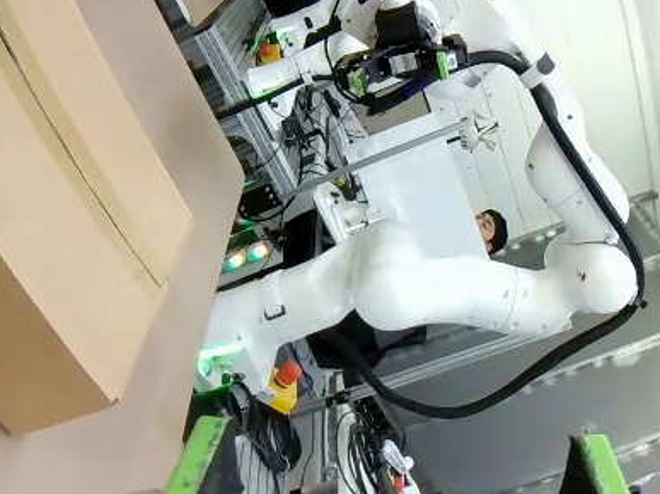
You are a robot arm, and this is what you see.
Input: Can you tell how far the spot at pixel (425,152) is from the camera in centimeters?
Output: Roughly 207.2cm from the viewpoint.
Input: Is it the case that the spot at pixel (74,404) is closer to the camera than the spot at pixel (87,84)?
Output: Yes
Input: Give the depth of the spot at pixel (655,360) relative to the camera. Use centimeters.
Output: The camera is 285.9cm from the spot at pixel (655,360).
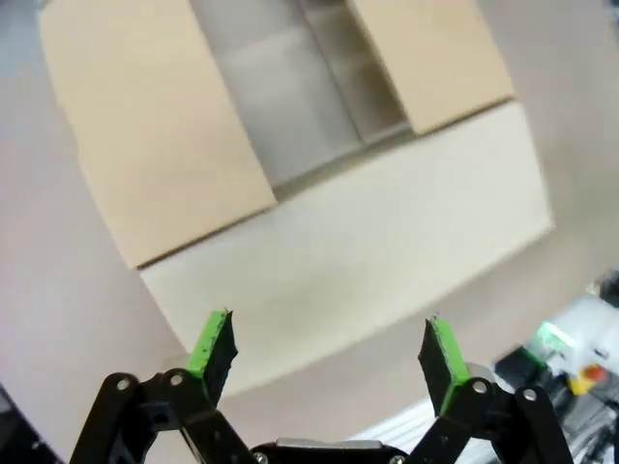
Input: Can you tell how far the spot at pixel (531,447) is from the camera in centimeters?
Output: Roughly 6.9cm from the viewpoint.
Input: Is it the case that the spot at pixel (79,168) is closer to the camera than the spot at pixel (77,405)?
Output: Yes
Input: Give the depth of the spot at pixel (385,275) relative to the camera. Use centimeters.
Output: The camera is 26.8cm from the spot at pixel (385,275).
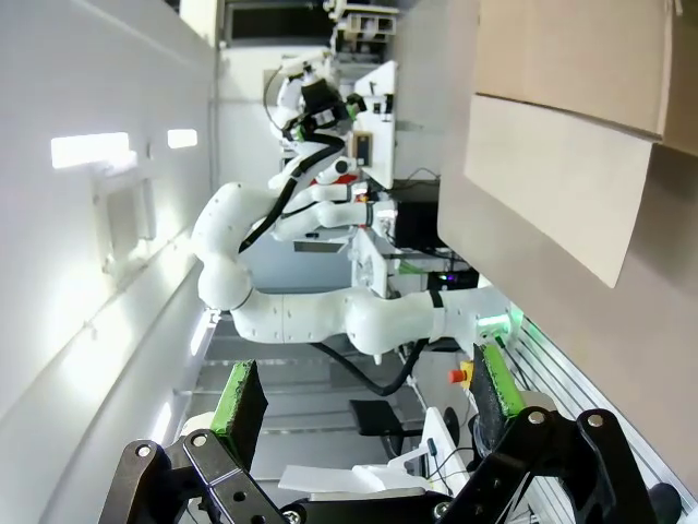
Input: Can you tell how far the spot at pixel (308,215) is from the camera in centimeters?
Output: Roughly 211.2cm from the viewpoint.
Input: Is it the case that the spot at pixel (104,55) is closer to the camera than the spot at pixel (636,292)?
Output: No
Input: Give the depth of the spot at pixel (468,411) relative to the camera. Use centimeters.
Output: The camera is 269.1cm from the spot at pixel (468,411).
